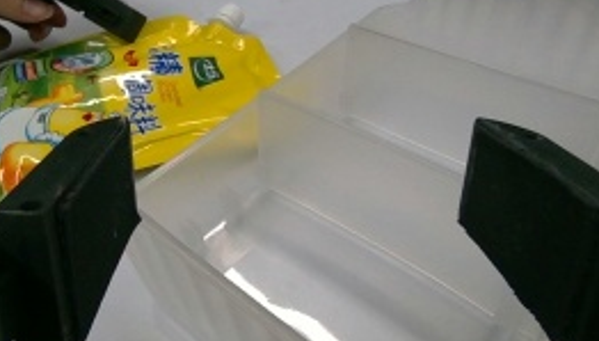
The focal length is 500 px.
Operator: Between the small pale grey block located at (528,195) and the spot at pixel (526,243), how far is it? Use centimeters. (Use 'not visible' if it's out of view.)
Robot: not visible
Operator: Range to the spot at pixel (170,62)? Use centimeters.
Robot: 32.2 centimetres
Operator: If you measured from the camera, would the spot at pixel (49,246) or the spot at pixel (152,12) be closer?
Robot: the spot at pixel (49,246)
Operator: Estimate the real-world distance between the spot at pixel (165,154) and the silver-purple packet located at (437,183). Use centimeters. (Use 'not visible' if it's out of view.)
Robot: not visible
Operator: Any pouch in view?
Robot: yes
